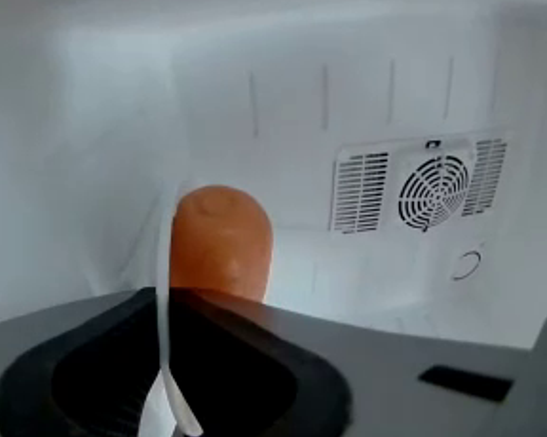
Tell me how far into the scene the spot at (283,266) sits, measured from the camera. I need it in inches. 13.5 in
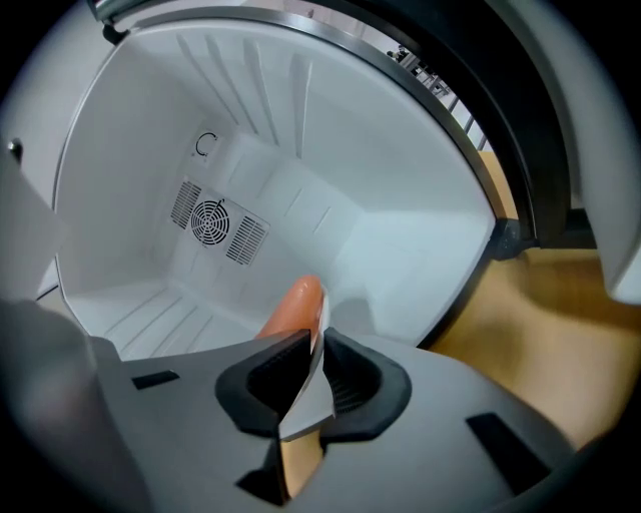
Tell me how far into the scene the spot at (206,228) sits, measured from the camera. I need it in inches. 9.5 in
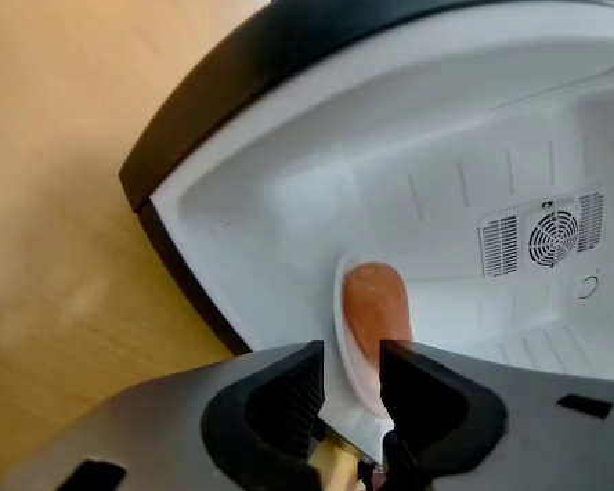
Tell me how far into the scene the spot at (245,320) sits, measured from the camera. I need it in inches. 3.8 in
